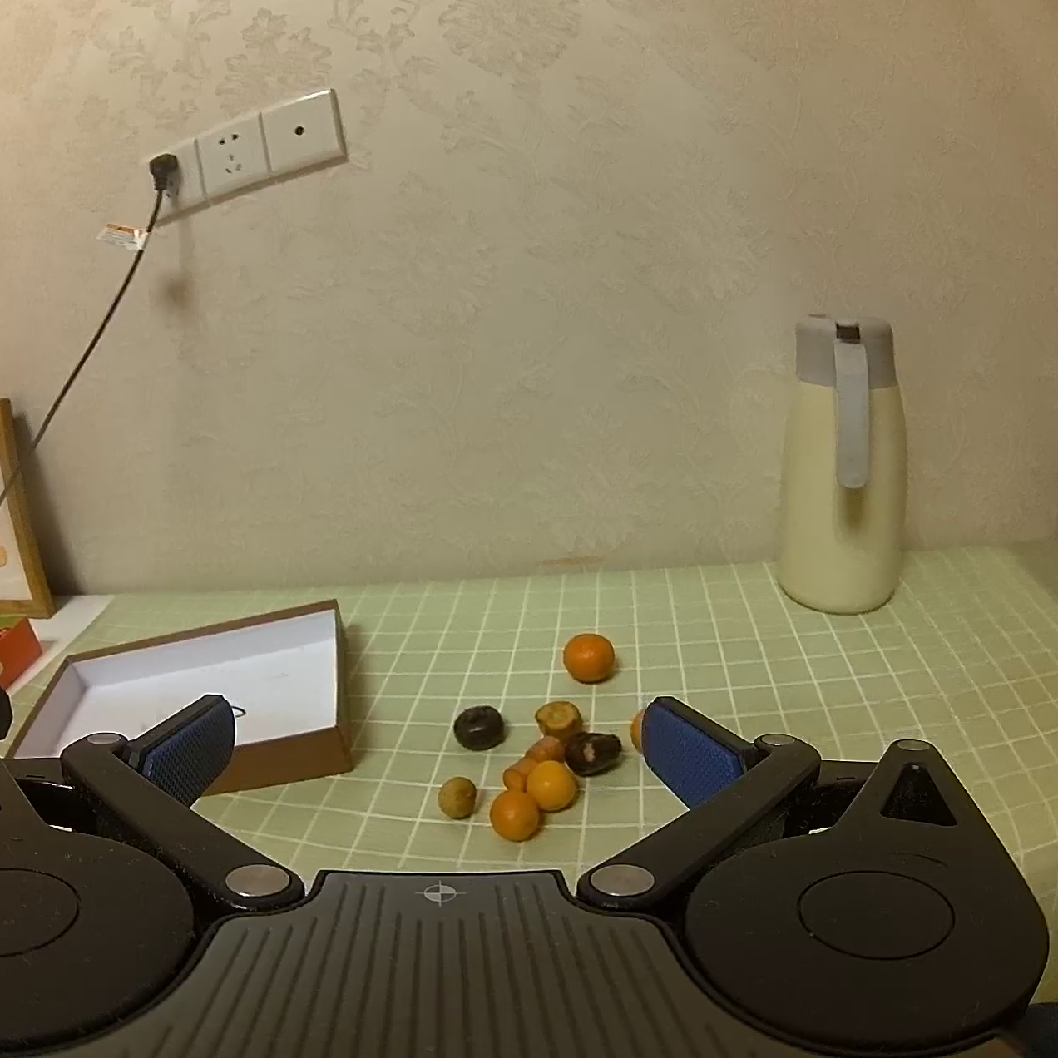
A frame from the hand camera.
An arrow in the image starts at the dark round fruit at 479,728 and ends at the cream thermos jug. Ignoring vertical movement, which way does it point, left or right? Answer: Right.
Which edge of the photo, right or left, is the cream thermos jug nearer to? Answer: Right.
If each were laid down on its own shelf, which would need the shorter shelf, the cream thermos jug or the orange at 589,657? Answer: The orange.
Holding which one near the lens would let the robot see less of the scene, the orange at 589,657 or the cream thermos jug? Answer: The cream thermos jug.
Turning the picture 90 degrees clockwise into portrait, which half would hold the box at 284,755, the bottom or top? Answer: Top.
